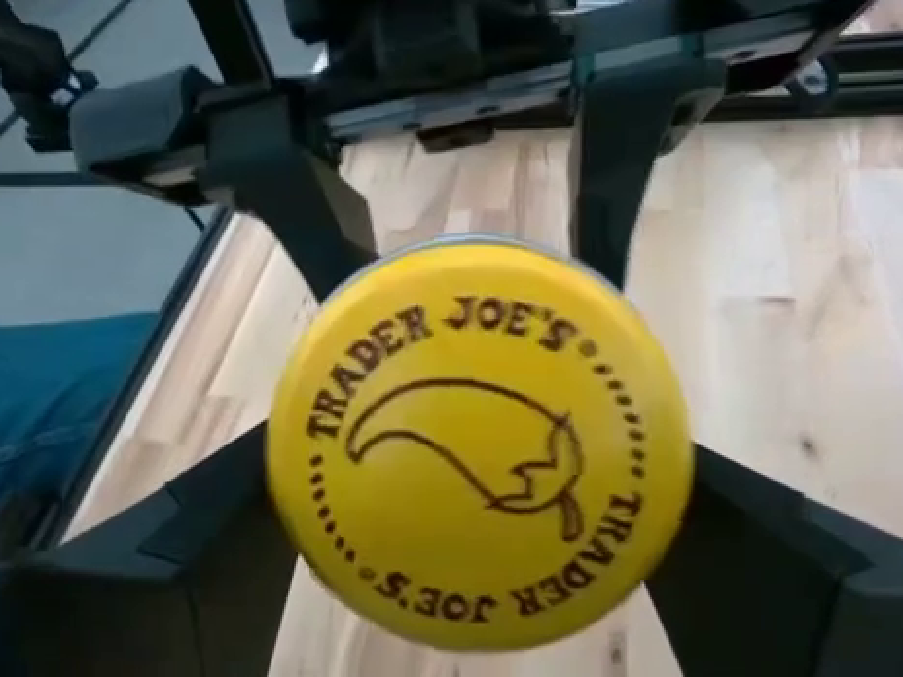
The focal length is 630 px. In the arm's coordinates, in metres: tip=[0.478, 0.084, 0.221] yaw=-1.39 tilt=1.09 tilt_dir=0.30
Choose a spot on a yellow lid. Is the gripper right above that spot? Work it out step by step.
Yellow lid: at (483, 450)
Where the gripper would land: (466, 439)
Error right in the picture ≈ 0.006 m
Error up in the picture ≈ -0.021 m
Picture right, in the arm's axes = (cos(yaw), sin(yaw)) = (cos(-1.39), sin(-1.39)) = (0.180, -0.984)
Picture up, in the arm's axes = (-sin(yaw), cos(yaw)) = (0.984, 0.180)
Move = error right × picture right + error up × picture up = 0.006 × (0.180, -0.984) + (-0.021) × (0.984, 0.180) = (-0.020, -0.010) m
Goal = tip + move = (0.478, 0.084) + (-0.020, -0.010) = (0.458, 0.074) m
Length of the move = √((-0.020)² + (-0.010)²) = 0.022 m
Lined up (within 0.02 m)? 0.022 ≥ 0.02, so no
